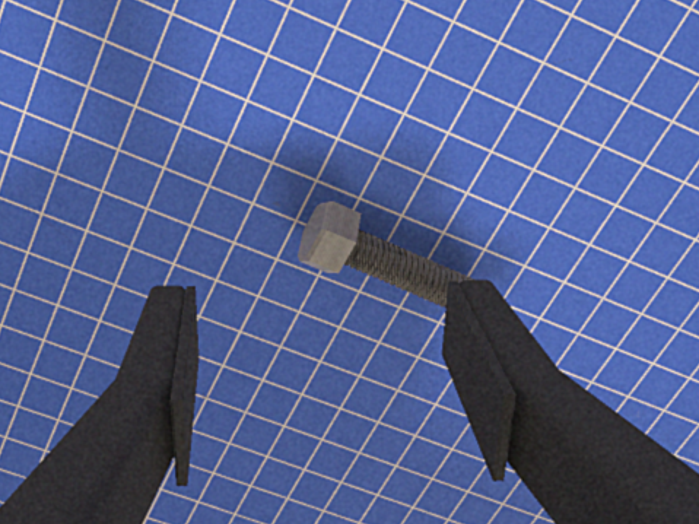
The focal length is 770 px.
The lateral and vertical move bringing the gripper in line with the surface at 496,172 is 3.9 cm to the right and 0.5 cm up.
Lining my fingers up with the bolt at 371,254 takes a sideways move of 1.4 cm to the right.
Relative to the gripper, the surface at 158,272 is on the left.
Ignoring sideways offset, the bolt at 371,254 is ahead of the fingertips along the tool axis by 3.7 cm.
